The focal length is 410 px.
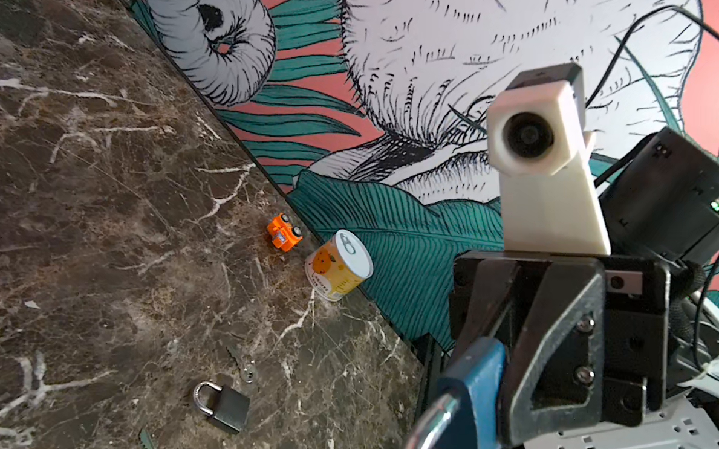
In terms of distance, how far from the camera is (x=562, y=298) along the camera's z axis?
0.152 meters

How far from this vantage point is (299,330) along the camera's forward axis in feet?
1.656

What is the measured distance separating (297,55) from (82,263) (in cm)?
42.8

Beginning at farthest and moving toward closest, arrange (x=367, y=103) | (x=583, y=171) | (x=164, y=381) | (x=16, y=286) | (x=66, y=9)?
(x=367, y=103)
(x=66, y=9)
(x=164, y=381)
(x=16, y=286)
(x=583, y=171)

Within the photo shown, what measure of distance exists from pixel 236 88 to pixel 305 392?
0.477 metres

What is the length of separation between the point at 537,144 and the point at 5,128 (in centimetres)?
43.5

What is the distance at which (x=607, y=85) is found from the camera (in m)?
0.546

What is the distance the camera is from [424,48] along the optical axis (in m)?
0.605

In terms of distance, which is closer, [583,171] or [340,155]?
[583,171]

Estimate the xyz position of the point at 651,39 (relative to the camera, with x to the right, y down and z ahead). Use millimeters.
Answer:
(394, -232, 515)

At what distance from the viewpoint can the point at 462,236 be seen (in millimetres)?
677

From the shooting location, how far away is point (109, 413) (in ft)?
1.022

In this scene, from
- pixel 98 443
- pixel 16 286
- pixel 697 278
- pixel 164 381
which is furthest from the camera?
pixel 164 381

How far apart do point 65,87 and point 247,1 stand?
30.4cm

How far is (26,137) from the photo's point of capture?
15.51 inches

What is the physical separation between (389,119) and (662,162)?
1.530ft

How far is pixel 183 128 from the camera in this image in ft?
1.848

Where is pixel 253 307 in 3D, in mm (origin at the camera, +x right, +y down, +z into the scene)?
(-117, 89, 471)

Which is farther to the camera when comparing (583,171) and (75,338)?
(75,338)

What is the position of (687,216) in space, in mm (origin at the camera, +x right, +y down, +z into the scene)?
(182, -4, 206)

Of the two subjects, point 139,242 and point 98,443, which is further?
point 139,242

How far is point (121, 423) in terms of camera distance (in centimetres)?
31.3

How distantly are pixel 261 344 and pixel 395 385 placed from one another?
228 mm
